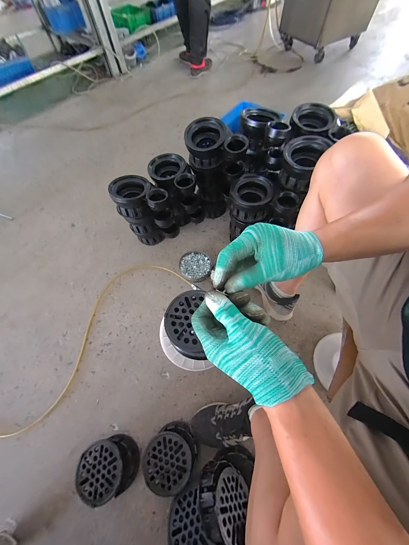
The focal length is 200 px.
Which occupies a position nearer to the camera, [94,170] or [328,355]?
[328,355]

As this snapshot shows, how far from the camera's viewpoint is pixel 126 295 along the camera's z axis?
80.3cm

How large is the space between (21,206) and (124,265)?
2.300 feet

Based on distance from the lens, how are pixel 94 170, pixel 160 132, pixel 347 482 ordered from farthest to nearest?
pixel 160 132 > pixel 94 170 > pixel 347 482

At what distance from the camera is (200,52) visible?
1.397 m

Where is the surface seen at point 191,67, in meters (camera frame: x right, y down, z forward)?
(-0.102, -1.593, 1.563)

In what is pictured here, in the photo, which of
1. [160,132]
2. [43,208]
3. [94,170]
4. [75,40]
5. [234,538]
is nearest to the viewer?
[234,538]

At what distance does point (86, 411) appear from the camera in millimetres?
622

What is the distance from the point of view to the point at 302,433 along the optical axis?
6.61 inches

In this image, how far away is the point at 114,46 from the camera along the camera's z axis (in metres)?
1.439

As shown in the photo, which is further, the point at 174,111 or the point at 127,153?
the point at 174,111

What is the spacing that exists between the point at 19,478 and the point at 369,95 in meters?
1.975

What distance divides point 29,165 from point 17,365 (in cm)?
110.2

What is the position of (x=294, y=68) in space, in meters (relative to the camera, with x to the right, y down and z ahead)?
(0.660, -1.511, 1.495)

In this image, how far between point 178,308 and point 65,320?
1.924 feet

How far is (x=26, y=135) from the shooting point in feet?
4.363

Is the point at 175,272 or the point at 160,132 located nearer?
the point at 175,272

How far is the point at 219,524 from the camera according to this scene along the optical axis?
1.342 ft

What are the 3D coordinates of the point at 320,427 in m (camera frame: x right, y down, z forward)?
(0.103, 0.138, 0.174)

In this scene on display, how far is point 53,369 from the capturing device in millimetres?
681

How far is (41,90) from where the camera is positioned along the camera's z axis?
4.659 ft

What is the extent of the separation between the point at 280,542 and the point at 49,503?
68.1 cm

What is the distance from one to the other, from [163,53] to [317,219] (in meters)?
2.148
